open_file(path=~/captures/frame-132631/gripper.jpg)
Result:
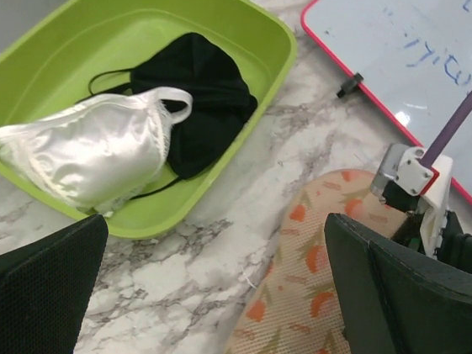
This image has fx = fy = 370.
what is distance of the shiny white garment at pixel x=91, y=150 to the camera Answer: About 35.3 cm.
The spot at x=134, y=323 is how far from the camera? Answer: It's roughly 36.7 cm from the lens.
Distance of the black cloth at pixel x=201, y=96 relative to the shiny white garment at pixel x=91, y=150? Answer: roughly 13.8 cm
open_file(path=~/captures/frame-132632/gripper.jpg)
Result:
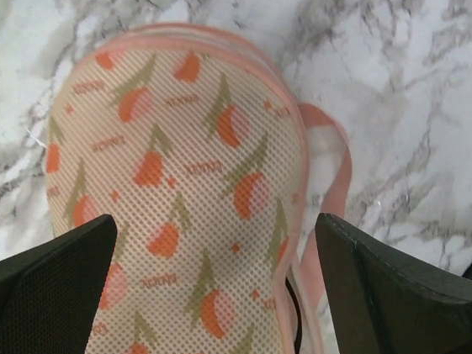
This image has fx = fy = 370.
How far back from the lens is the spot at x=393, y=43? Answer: 28.3 cm from the camera.
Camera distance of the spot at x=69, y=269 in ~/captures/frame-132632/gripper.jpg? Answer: Roughly 10.5 cm from the viewpoint.
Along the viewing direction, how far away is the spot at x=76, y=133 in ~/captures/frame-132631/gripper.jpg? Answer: 36.1 cm.
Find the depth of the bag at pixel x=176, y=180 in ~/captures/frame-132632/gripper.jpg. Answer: Approximately 22.1 cm.
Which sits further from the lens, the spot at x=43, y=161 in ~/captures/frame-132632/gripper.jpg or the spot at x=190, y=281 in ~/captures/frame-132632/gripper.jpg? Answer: It's the spot at x=43, y=161 in ~/captures/frame-132632/gripper.jpg.
